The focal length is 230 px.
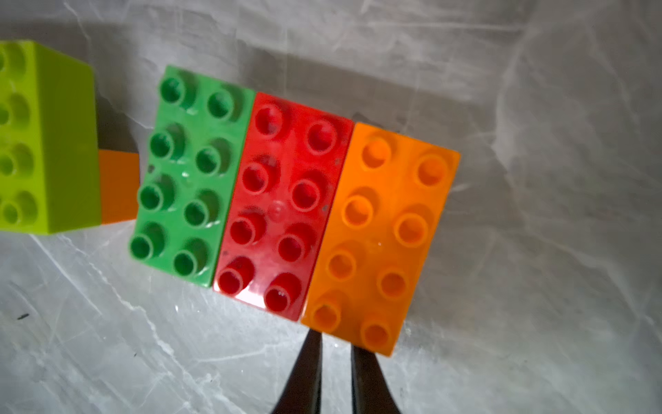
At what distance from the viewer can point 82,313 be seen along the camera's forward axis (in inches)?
5.31

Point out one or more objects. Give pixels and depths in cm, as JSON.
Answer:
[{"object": "orange brick", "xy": [382, 233], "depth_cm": 7.0}]

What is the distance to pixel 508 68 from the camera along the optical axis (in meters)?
0.10

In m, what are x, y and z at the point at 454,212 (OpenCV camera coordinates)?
(0.057, 0.003, 0.105)

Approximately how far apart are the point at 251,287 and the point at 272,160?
0.04 m

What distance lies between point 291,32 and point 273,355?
0.15m

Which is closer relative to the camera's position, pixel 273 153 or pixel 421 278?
pixel 273 153

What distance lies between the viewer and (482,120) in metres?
0.10

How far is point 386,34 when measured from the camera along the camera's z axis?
10.1 cm

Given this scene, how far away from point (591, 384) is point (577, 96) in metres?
0.12

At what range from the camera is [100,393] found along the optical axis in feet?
0.46

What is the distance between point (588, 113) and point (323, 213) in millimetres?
116

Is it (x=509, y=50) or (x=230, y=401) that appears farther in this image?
(x=230, y=401)

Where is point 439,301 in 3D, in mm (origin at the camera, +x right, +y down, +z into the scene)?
(52, 42, 110)

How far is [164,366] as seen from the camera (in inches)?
5.20

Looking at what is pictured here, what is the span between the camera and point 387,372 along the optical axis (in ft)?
0.38

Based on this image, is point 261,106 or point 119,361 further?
point 119,361

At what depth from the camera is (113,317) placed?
0.13 m
